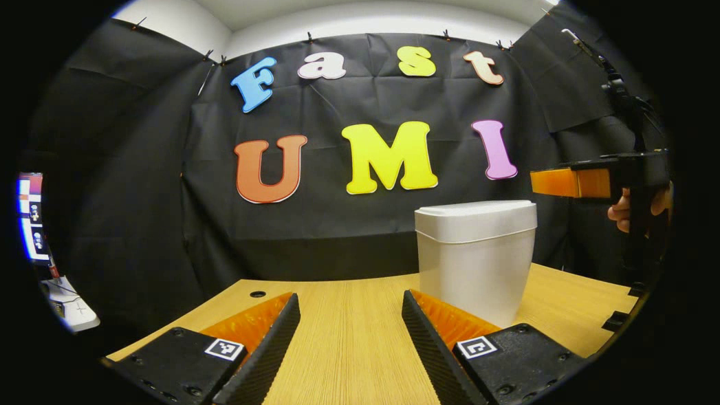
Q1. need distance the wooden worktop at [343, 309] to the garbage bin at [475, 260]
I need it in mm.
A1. about 347mm

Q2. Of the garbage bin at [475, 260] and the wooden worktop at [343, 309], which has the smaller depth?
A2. the garbage bin

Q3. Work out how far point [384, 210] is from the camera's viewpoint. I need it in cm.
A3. about 73.4cm

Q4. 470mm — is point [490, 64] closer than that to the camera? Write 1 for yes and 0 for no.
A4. 0

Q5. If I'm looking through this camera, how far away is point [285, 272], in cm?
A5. about 67.6cm

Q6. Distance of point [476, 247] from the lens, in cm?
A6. about 25.9cm

